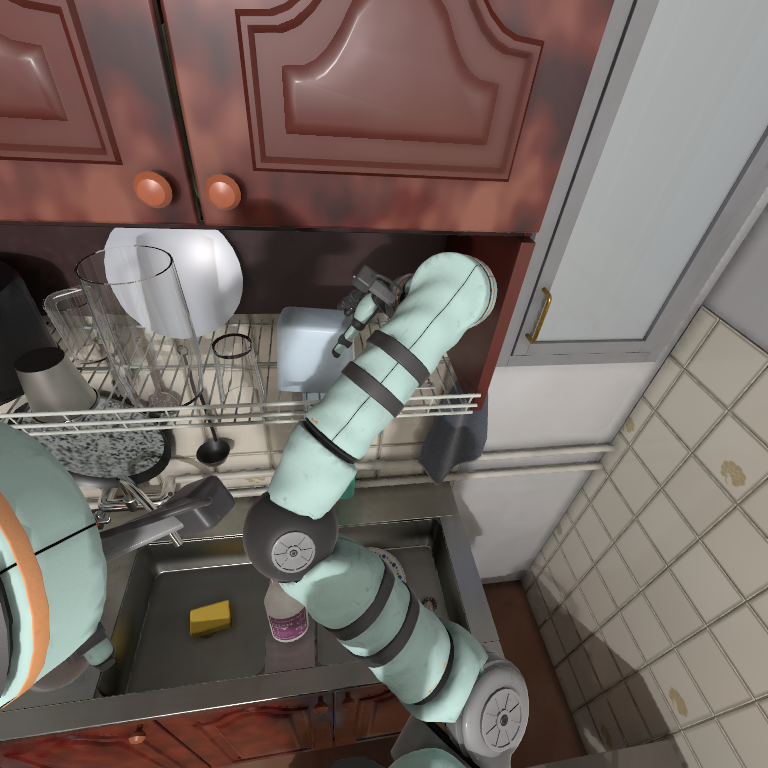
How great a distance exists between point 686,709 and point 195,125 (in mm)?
1647

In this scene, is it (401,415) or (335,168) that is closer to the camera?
(335,168)

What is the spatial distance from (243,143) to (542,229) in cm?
61.7

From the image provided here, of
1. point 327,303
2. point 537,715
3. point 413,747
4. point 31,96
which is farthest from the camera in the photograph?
point 537,715

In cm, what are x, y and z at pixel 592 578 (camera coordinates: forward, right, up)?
(148.9, 73.6, -68.7)

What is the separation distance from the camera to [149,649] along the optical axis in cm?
108.1

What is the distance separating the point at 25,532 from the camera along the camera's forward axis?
0.100 meters

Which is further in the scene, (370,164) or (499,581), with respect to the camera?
(499,581)

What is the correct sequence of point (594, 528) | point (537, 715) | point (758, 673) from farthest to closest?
point (537, 715)
point (594, 528)
point (758, 673)

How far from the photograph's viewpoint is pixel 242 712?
980mm

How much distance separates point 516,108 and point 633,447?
115.2cm

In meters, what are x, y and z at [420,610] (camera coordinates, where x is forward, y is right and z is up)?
(0.445, 0.039, -0.239)

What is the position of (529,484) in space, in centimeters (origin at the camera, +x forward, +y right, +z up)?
(148.1, 51.1, -35.3)

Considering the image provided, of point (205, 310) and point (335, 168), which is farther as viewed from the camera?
point (205, 310)

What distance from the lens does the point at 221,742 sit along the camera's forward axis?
1147mm

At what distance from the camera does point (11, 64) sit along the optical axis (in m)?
0.344

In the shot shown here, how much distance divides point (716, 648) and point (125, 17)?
5.078ft

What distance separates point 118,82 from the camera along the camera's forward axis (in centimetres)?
36.6

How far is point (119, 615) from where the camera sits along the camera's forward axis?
1000 mm

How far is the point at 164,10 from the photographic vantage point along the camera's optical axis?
1.119 feet

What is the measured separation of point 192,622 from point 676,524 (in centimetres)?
131.1

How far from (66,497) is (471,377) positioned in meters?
0.648

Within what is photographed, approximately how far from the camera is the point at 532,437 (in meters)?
1.303
